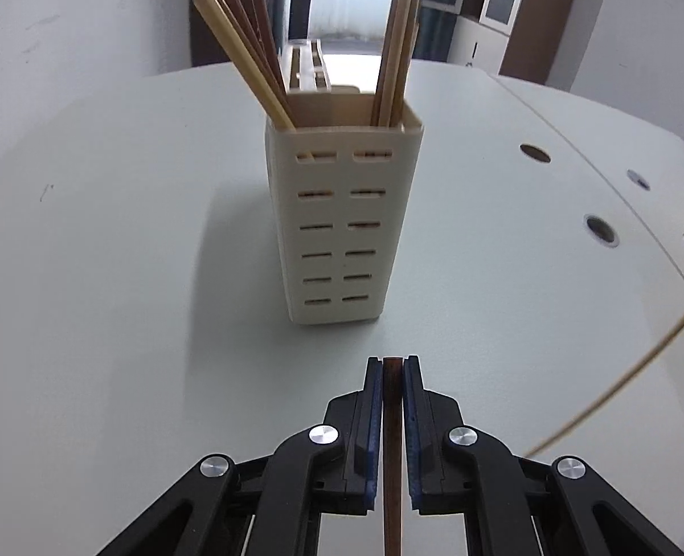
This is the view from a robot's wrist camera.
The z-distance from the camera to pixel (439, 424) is 8.4 centimeters.
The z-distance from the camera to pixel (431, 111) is 56.7 centimeters.
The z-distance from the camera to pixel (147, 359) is 25.1 centimeters.
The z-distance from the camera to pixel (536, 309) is 29.7 centimeters.
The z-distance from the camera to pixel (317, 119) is 19.4 centimeters.
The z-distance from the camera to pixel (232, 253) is 32.7 centimeters.
